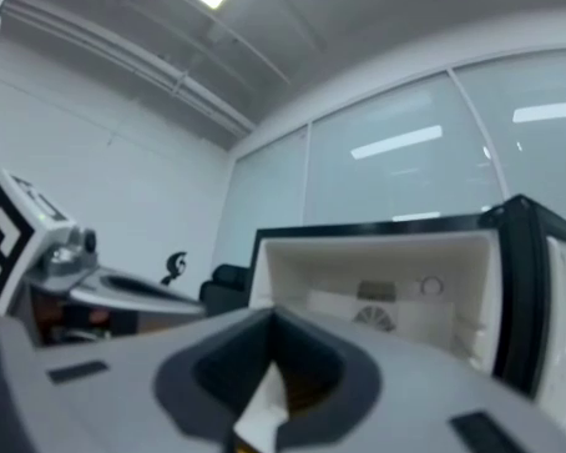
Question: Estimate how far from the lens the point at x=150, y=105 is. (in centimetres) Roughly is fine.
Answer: 153 cm

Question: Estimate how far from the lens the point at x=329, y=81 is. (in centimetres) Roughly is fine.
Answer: 144 cm

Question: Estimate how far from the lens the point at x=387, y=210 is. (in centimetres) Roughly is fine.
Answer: 86 cm

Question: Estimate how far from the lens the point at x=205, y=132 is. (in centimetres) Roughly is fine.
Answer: 199 cm

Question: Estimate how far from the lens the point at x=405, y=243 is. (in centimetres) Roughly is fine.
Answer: 23 cm

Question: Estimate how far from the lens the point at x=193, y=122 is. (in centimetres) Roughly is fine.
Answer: 190 cm

